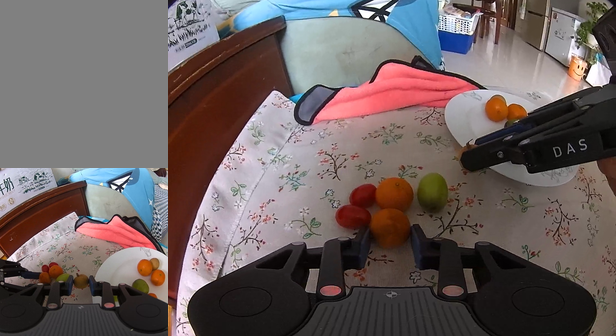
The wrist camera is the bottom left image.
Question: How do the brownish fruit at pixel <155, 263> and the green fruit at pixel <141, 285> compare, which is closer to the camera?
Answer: Pretty sure it's the green fruit.

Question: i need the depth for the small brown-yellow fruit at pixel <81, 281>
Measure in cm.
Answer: Somewhere near 13.3 centimeters.

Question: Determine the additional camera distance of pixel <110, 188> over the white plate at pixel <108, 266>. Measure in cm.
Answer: Approximately 7.9 centimeters.

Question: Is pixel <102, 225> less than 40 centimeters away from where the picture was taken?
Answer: yes

